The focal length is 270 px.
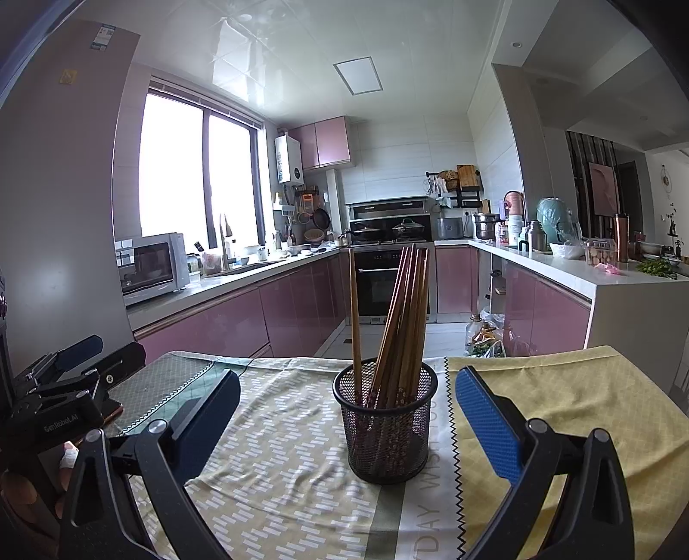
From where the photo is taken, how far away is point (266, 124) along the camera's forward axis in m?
2.21

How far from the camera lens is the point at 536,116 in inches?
46.57

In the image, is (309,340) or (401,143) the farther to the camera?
(401,143)

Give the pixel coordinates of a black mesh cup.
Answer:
[386, 427]

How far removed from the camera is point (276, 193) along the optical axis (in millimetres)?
2426

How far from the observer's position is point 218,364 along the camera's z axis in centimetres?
47.3

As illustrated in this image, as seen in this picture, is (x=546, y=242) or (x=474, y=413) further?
(x=546, y=242)

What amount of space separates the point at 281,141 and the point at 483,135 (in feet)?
6.74

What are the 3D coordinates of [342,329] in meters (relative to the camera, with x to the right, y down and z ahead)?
(-0.038, 0.311, 2.600)

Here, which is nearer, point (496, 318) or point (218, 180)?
point (496, 318)

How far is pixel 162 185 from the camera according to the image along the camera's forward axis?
1.29 metres

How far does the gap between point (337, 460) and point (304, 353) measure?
158.5 cm

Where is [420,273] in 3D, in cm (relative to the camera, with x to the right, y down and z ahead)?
(7.3, -2.4, 25.3)

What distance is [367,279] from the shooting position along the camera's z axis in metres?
2.56

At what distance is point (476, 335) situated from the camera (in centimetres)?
153.8

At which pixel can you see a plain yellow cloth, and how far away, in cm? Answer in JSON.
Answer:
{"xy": [560, 396], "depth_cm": 24.7}

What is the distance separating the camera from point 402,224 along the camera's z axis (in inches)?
98.94

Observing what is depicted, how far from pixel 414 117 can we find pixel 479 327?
2434 millimetres

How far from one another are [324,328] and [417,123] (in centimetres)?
247.6
